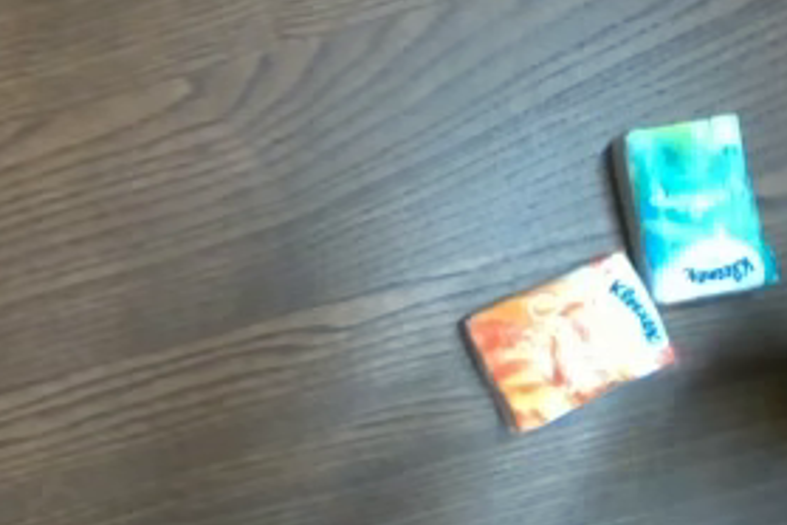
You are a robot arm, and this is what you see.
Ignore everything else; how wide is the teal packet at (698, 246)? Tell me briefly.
Around 2.1 inches, I'd say.
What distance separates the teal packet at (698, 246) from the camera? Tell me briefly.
Approximately 14.9 inches.
